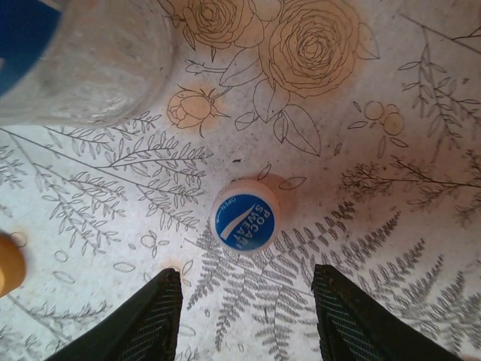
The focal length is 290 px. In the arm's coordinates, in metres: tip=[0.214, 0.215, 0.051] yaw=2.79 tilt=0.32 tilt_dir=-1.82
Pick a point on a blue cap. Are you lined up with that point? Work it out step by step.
Blue cap: pixel (244, 218)
Spot straight below the gripper: (249, 251)
Offset right in the image ≈ -0.002 m
Offset up in the image ≈ 0.014 m
Image right, in the arm's axes = (cos(yaw), sin(yaw)) = (cos(2.79), sin(2.79)) = (-0.939, 0.344)
Image up, in the arm's axes = (-sin(yaw), cos(yaw)) = (-0.344, -0.939)
Move = offset right × image right + offset up × image up = -0.002 × (-0.939, 0.344) + 0.014 × (-0.344, -0.939) = (-0.003, -0.014) m
New position = tip + move = (0.214, 0.215) + (-0.003, -0.014) = (0.211, 0.201) m
Length of the move = √((-0.003)² + (-0.014)²) = 0.014 m
Lined up (within 0.02 m)? 0.014 < 0.02, so yes
